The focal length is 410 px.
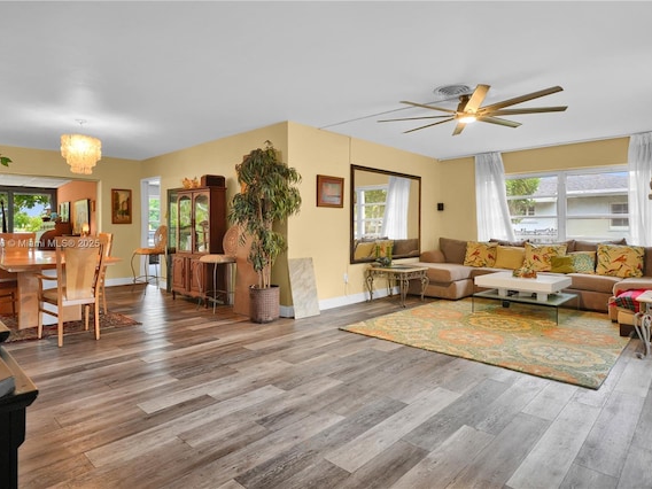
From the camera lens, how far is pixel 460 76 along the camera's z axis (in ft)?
11.9

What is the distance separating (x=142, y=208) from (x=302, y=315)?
186 inches

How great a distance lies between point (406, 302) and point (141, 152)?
5.21 metres

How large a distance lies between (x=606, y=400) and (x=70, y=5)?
165 inches

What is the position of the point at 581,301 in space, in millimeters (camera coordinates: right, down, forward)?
(3474, 774, 5640)

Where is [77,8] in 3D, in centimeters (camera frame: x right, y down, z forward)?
(-153, -146, 251)

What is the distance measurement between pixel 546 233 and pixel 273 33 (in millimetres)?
5935

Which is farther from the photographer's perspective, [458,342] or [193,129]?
[193,129]

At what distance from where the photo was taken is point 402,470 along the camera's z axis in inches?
75.8

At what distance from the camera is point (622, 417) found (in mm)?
2463

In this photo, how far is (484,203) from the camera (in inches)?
290

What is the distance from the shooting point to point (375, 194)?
6539mm

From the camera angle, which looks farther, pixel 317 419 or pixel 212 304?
pixel 212 304

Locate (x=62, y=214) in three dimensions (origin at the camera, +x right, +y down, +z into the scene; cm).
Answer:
(-701, -81, 1082)

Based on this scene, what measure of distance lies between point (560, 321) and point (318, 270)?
3.01m

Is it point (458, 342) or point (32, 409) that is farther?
point (458, 342)

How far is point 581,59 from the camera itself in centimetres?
332

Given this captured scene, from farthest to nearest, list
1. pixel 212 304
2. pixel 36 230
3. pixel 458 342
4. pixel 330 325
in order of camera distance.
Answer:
1. pixel 36 230
2. pixel 212 304
3. pixel 330 325
4. pixel 458 342

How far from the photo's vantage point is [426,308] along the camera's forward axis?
5.70 metres

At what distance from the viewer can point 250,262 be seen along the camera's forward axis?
5.05m

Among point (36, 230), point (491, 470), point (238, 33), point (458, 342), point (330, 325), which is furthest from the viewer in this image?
point (36, 230)

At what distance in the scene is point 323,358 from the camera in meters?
3.53

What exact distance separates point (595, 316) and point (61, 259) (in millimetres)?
6139
